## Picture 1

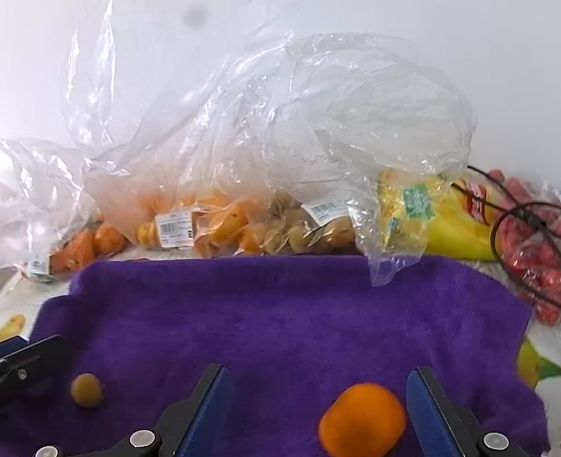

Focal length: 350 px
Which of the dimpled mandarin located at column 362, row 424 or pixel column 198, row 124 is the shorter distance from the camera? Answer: The dimpled mandarin located at column 362, row 424
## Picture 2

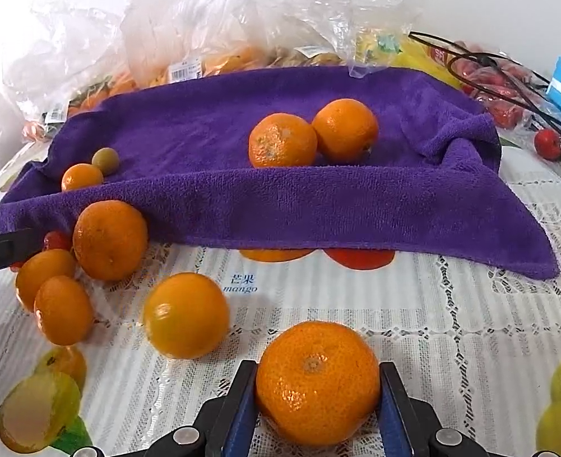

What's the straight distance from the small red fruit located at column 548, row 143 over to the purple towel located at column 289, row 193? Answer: Approximately 23.4cm
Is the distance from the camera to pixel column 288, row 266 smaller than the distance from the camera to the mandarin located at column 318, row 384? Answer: No
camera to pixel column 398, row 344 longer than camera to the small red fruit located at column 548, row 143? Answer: No
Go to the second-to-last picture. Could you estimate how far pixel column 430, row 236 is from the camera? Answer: Approximately 27.1cm
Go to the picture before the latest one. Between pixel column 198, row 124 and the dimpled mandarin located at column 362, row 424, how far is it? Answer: Approximately 23.4cm
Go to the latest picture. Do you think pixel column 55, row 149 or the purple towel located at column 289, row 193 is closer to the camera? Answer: The purple towel located at column 289, row 193
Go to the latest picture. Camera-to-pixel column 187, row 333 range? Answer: Approximately 12.2cm
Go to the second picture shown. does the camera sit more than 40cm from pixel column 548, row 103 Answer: No
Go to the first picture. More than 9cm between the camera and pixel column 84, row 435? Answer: Yes
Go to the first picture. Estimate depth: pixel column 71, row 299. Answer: Approximately 26.5cm
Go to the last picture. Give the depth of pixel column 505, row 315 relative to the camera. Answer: Approximately 12.7cm
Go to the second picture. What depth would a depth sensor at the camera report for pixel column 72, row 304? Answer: Approximately 14.0cm
